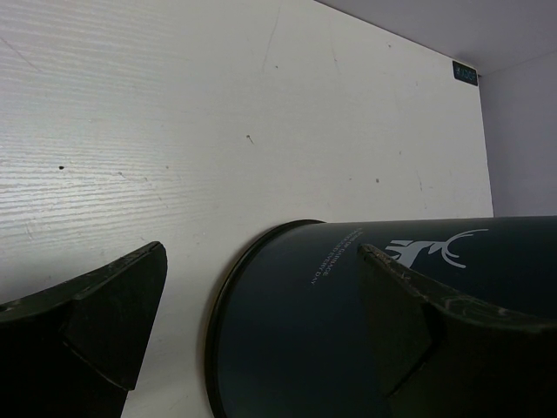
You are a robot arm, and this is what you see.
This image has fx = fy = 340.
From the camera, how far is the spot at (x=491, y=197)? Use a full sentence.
The estimated depth of the spot at (x=491, y=197) from the camera is 69.7 cm.

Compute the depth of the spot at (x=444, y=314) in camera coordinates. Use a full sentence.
The depth of the spot at (x=444, y=314) is 7.3 cm.

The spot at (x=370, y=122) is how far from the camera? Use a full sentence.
The spot at (x=370, y=122) sits 45.0 cm from the camera.

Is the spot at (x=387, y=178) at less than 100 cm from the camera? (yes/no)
Yes.

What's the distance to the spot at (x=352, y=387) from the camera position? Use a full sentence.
From where the picture was taken, the spot at (x=352, y=387) is about 18.1 cm away.

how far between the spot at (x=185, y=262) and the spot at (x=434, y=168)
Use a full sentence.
A straight line from the spot at (x=185, y=262) to the spot at (x=434, y=168) would be 44.7 cm long.

